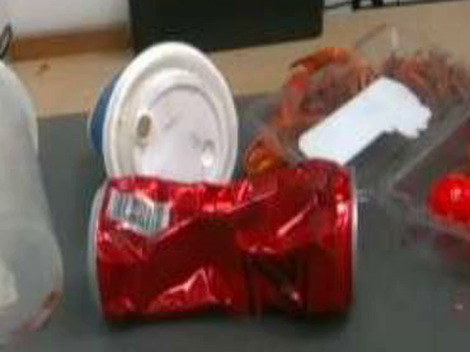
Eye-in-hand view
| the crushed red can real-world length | 13.0 cm. |
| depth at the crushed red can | 30.9 cm. |
